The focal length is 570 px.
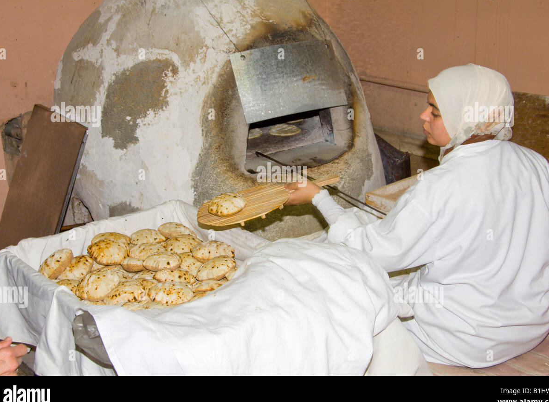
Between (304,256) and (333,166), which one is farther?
(333,166)

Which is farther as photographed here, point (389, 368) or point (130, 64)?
point (130, 64)

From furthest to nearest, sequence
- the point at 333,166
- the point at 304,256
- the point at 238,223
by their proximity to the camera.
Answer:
1. the point at 333,166
2. the point at 238,223
3. the point at 304,256

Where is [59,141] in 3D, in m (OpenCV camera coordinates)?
(-1.45, -0.40, 3.87)

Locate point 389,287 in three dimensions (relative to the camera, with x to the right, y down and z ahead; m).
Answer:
(0.43, 0.32, 2.10)

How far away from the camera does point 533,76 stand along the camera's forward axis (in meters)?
4.95

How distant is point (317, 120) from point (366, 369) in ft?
8.72

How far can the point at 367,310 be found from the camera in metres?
1.95

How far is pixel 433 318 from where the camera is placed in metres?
2.30

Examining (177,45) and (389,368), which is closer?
(389,368)

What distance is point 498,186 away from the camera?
84.0 inches

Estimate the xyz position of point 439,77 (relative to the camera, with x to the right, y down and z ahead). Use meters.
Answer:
(0.64, -0.48, 2.22)

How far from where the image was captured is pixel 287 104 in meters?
3.55

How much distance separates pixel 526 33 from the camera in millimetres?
4942

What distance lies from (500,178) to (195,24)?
7.09ft

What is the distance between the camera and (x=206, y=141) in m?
3.49

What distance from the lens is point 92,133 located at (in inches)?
146

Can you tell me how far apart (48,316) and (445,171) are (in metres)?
1.59

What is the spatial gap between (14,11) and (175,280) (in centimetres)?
301

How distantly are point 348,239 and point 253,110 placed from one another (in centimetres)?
145

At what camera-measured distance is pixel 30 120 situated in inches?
166

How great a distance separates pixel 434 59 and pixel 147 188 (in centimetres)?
364

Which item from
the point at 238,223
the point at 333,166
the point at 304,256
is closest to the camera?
the point at 304,256
